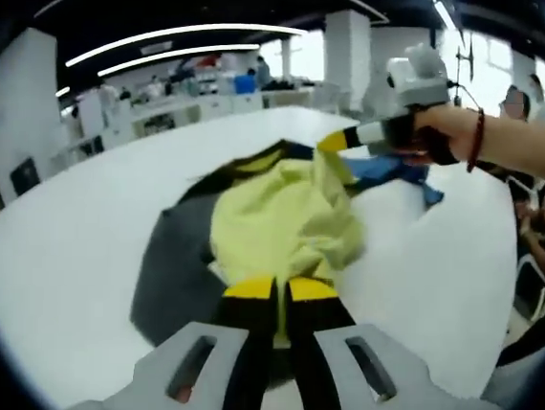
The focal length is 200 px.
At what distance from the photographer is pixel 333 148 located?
0.224 meters

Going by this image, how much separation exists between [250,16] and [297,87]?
3094 millimetres

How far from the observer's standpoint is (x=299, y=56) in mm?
4490

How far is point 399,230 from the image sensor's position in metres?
0.238

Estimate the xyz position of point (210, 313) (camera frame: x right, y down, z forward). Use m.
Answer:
(-0.056, 0.099, 0.160)

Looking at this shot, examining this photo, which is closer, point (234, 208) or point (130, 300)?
point (130, 300)

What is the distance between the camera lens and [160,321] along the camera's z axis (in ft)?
0.481

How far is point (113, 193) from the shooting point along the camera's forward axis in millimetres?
363

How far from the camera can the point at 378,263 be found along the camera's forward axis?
0.199m

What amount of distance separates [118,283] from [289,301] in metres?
0.224

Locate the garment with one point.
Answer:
(285, 219)

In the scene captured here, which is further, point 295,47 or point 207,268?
point 295,47

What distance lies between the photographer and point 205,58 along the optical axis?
4593mm

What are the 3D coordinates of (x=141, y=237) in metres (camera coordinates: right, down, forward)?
(-0.192, 0.050, 0.252)

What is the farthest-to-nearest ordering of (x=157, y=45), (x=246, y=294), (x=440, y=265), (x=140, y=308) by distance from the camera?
(x=157, y=45), (x=440, y=265), (x=140, y=308), (x=246, y=294)

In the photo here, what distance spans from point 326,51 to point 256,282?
4.986 meters

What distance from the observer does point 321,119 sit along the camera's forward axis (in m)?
0.798

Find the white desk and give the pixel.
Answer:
(51, 253)

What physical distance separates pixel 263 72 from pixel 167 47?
3.042 metres
